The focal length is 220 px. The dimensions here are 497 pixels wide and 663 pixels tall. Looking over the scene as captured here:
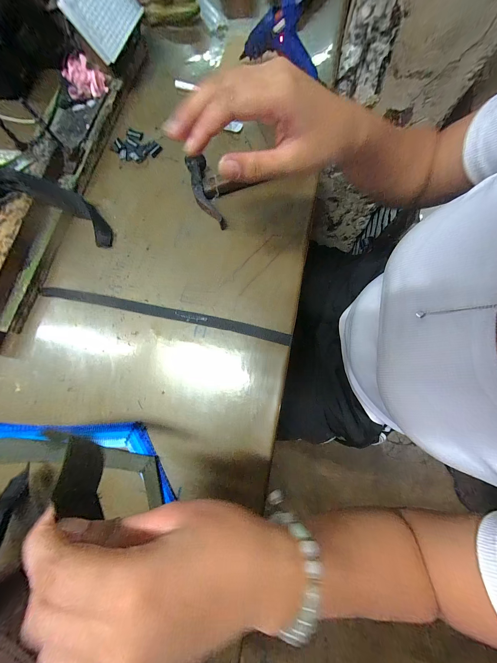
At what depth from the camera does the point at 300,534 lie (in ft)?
0.494

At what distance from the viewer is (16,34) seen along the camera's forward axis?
39.1 centimetres

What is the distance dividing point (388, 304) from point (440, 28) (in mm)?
401

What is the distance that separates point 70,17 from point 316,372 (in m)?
0.648

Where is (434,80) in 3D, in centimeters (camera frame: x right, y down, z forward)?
(29.3, -39.5, 35.1)

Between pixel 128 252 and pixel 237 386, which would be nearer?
pixel 237 386

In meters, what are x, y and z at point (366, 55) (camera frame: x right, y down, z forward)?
(0.195, -0.454, 0.368)

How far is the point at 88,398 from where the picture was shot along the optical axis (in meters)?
0.304

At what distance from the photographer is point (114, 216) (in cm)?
35.9

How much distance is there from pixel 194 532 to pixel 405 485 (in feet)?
3.494

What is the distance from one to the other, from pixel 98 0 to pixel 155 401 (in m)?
0.577

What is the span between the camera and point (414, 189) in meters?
0.286

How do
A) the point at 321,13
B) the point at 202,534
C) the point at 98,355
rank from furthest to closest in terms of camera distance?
1. the point at 321,13
2. the point at 98,355
3. the point at 202,534

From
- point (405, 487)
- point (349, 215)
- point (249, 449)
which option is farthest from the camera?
point (405, 487)

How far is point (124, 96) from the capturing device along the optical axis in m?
0.398

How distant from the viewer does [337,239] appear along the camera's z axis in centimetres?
76.6

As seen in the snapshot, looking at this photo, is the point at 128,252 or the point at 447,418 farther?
the point at 128,252

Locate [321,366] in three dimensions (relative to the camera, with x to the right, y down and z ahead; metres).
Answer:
(0.133, 0.064, 0.408)

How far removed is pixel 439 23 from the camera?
0.976 feet

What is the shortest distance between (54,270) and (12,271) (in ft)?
0.151

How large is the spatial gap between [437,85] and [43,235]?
2.156 feet

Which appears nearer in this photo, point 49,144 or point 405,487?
point 49,144

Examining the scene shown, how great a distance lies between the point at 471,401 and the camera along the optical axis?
160mm
